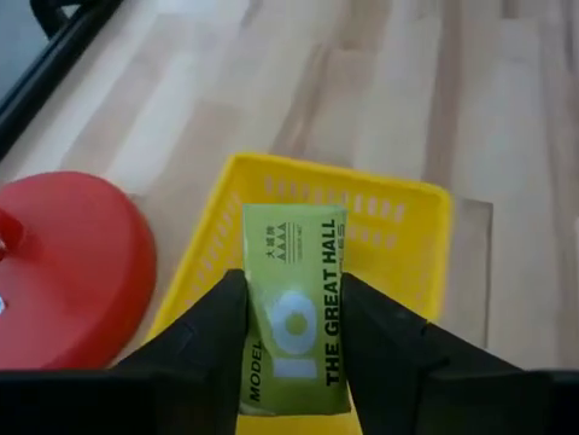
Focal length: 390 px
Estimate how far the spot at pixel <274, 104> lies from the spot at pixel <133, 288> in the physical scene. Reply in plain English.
In the real scene, the spot at pixel <133, 288> and the spot at pixel <274, 104> are separated by 18.5 centimetres, point to point.
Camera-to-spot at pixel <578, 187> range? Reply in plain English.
In this image, the depth of the spot at pixel <578, 187> is roughly 26.2 centimetres.
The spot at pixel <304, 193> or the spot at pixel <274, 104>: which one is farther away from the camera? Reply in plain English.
Of the spot at pixel <304, 193> and the spot at pixel <274, 104>, the more remote from the camera is the spot at pixel <274, 104>.
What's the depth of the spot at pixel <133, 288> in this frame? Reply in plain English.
The distance from the camera to the spot at pixel <133, 288> is 22.6 centimetres.
